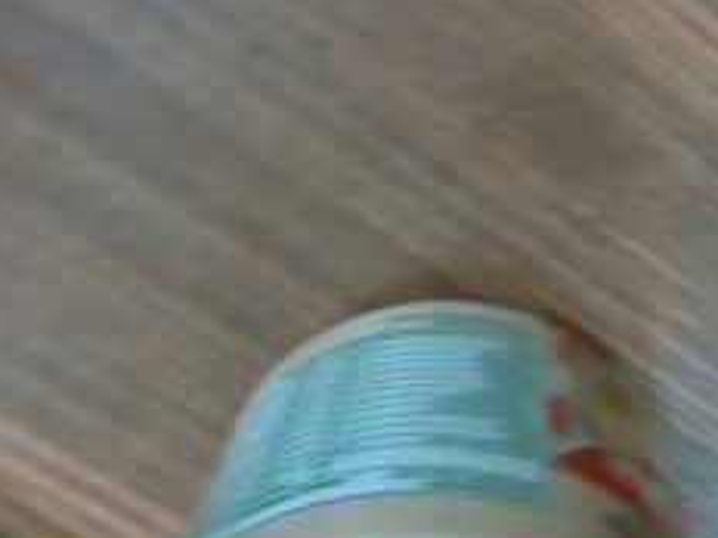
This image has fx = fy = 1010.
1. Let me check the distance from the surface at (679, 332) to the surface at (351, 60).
Close to 6.1 centimetres.
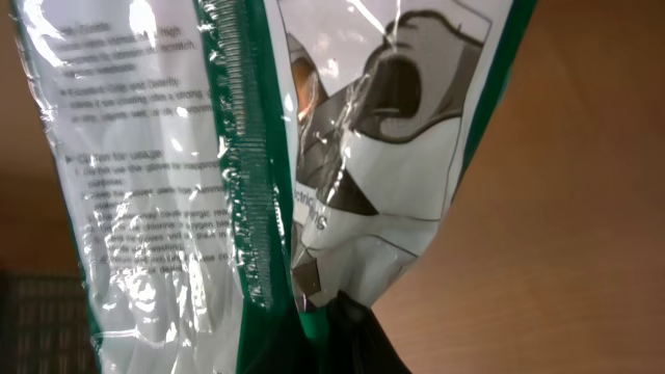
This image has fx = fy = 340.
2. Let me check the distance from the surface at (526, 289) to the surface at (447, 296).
Close to 8.0 centimetres.
